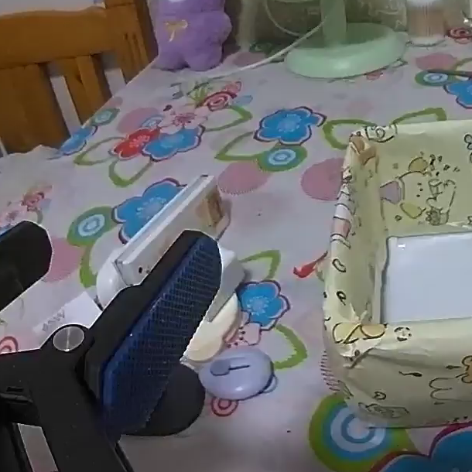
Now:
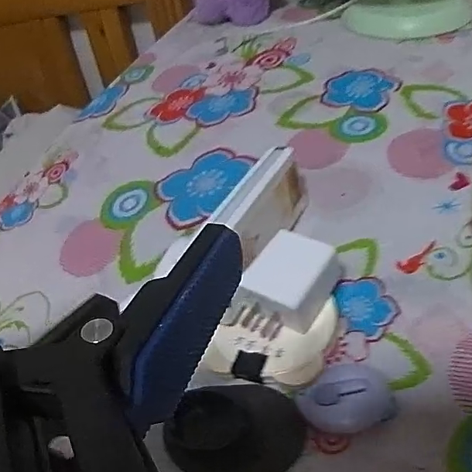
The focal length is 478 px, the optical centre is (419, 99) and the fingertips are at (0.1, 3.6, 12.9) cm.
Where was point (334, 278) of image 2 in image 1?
[238, 280]
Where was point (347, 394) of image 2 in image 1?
[236, 368]
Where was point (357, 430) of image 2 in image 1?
[242, 398]
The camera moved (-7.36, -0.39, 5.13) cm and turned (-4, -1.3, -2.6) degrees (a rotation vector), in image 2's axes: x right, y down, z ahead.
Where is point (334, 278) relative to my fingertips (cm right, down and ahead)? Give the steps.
Same point in image 1: (238, 280)
Lens distortion: too large to triangulate
Depth by eye ≈ 24.5 cm
Right of the camera ≈ -4.6 cm
Down from the camera ≈ 9.8 cm
Offset = (right, down, depth) - fingertips = (-4.6, 9.8, 24.5) - (0.1, 3.6, 12.9) = (-4.7, 6.2, 11.6) cm
Is that point where the fingertips would close? no
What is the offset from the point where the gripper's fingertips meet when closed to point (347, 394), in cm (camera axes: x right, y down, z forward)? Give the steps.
Same point in image 1: (236, 368)
Lens distortion: too large to triangulate
Depth by eye ≈ 19.1 cm
Right of the camera ≈ -3.4 cm
Down from the camera ≈ 13.8 cm
Offset = (right, down, depth) - fingertips = (-3.4, 13.8, 19.1) - (0.1, 3.6, 12.9) = (-3.5, 10.2, 6.2) cm
Is that point where the fingertips would close? no
